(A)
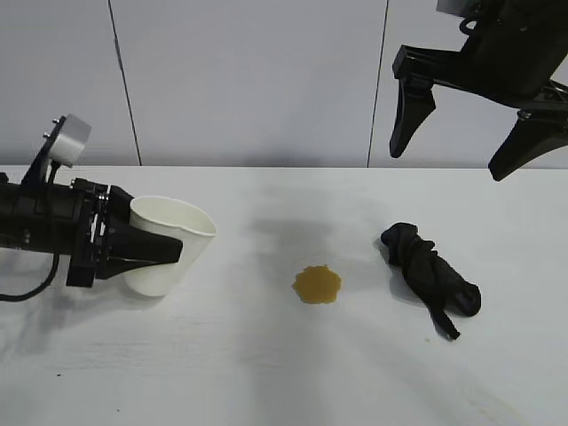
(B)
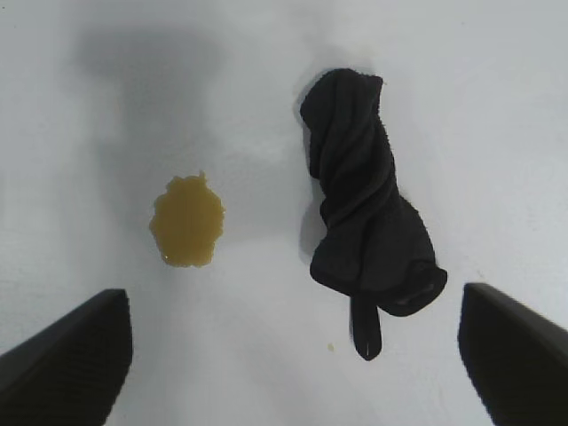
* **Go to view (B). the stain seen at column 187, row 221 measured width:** 4.9 cm
